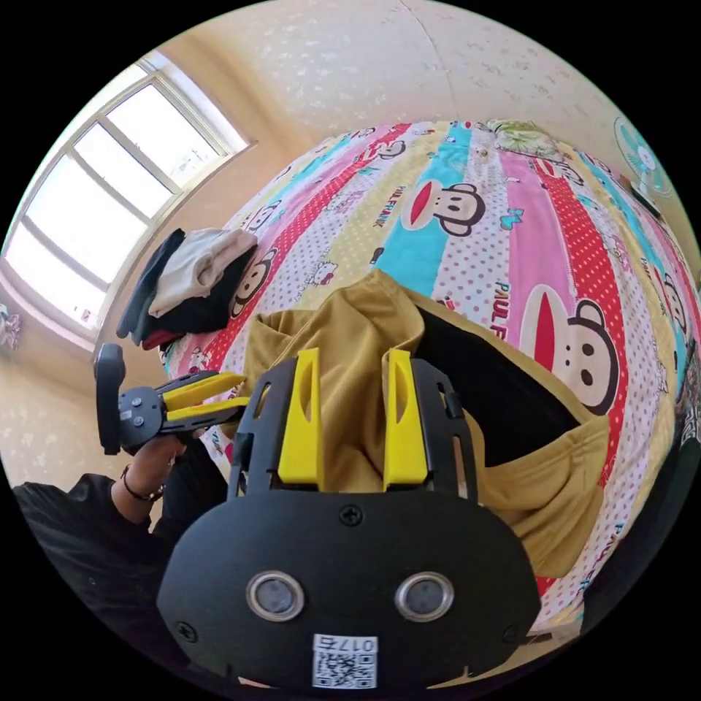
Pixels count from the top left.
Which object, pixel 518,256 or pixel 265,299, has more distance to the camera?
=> My answer is pixel 265,299.
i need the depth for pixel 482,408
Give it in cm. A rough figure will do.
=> Approximately 18 cm.
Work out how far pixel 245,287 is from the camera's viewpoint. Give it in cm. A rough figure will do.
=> Depth: 45 cm.
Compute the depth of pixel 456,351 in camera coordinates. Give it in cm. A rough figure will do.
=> The camera is 21 cm from pixel 456,351.
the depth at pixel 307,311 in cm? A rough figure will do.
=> 31 cm.
